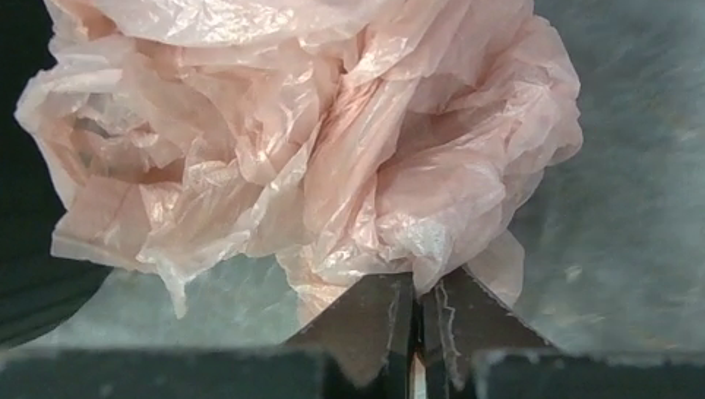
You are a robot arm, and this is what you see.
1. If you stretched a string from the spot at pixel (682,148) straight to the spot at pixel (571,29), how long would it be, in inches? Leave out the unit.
2
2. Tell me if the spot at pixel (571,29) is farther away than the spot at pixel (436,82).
yep
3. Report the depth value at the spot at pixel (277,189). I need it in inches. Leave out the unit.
5
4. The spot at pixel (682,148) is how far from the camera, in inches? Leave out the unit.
6
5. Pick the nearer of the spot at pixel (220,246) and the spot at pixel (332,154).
spot at pixel (332,154)
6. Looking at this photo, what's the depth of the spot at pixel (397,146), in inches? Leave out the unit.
4
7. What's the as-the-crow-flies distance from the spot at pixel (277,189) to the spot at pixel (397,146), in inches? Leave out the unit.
1
